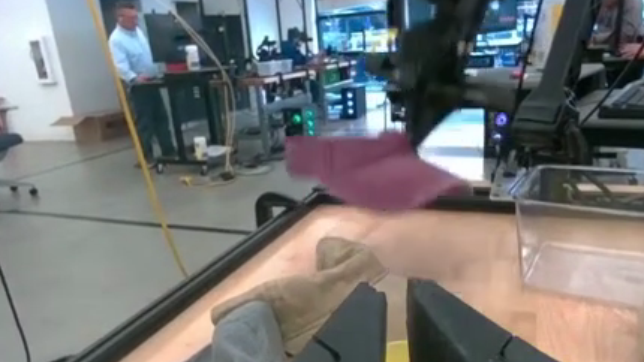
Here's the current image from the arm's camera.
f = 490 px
> Compute the depth of the spot at pixel (x=99, y=261) in camera coordinates. (Unit: cm)
Somewhere near 284.5 cm.
> Compute the depth of the spot at pixel (x=228, y=258) in camera coordinates. (Unit: cm)
Somewhere near 61.8 cm.
> Compute the depth of the spot at pixel (x=560, y=108) in camera coordinates. (Unit: cm)
Somewhere near 64.7 cm.
> Compute the depth of the spot at pixel (x=462, y=361) in camera coordinates. (Unit: cm)
Somewhere near 6.7 cm.
> Compute the depth of the spot at pixel (x=189, y=160) in camera coordinates. (Unit: cm)
Somewhere near 485.1 cm.
